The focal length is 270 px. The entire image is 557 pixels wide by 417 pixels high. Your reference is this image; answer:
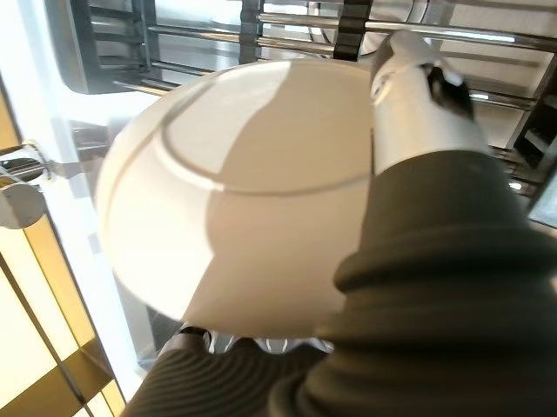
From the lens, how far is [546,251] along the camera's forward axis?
0.147 ft

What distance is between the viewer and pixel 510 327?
0.138 feet

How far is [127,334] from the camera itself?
1.575 ft

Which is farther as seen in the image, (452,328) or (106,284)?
(106,284)

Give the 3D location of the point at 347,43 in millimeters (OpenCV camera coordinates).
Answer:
(56, -133, 211)

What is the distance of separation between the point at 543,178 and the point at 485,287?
0.139 m

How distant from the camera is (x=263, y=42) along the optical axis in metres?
0.244

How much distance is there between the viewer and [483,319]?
1.70 inches

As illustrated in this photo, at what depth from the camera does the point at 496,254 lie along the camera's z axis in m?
0.045

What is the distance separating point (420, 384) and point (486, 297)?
0.059 feet

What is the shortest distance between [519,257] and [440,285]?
13mm

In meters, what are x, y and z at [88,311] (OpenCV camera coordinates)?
(-0.330, 0.175, 0.473)

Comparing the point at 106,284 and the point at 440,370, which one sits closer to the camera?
the point at 440,370

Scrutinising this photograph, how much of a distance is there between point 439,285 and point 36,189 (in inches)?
12.91

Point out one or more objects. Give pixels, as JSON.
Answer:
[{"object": "white plate", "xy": [235, 191]}]

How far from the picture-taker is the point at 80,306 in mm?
473

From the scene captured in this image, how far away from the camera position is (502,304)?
44 millimetres
